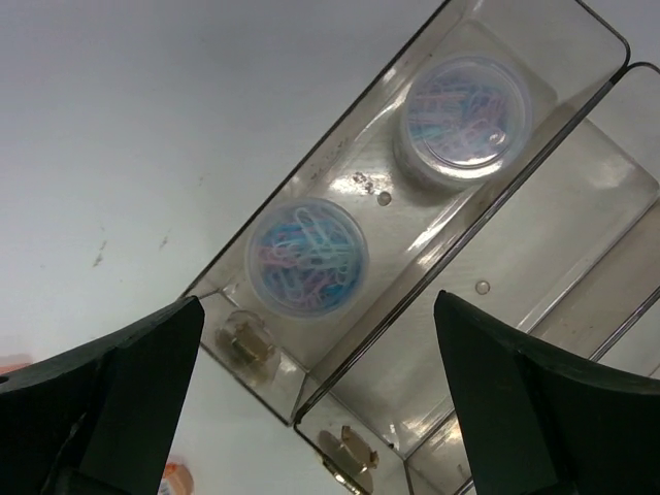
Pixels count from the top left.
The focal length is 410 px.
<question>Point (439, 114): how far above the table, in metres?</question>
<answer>0.052</answer>
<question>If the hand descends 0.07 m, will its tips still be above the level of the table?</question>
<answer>Yes.</answer>
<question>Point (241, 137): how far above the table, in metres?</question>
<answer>0.000</answer>
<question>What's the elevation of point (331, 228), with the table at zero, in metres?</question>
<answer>0.057</answer>
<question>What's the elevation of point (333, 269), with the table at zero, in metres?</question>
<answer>0.057</answer>
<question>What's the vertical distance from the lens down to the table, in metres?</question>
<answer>0.249</answer>
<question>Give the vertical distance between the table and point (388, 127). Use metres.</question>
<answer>0.000</answer>
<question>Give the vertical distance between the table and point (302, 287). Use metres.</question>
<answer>0.057</answer>
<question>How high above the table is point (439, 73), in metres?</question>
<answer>0.054</answer>
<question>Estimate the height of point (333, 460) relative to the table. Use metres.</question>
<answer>0.051</answer>
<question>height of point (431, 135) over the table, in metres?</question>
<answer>0.051</answer>
